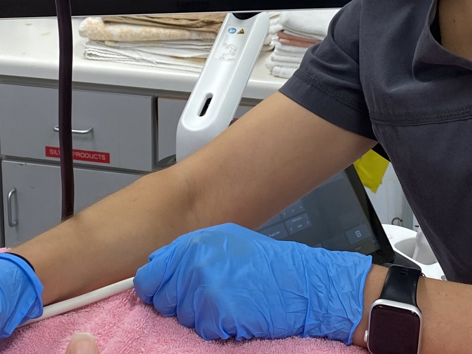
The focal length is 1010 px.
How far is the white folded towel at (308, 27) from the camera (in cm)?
215.6
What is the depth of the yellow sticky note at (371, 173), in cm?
165.7
